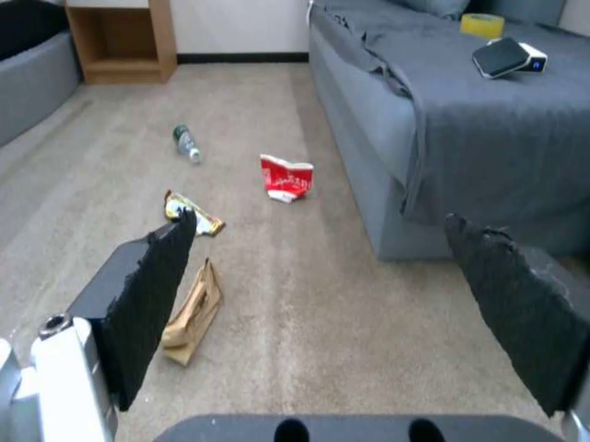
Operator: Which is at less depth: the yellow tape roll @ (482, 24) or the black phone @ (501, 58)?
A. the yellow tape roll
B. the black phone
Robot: B. the black phone
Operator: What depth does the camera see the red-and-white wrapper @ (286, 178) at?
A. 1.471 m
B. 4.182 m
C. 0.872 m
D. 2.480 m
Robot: C. 0.872 m
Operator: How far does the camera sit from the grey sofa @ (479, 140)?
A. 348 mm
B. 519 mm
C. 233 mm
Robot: B. 519 mm
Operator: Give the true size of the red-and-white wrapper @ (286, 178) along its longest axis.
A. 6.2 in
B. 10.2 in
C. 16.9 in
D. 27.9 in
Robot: A. 6.2 in
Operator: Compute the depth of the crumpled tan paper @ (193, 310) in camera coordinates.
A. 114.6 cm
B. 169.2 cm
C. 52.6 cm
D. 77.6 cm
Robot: C. 52.6 cm
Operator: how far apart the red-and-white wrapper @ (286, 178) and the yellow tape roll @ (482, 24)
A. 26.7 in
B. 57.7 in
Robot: A. 26.7 in
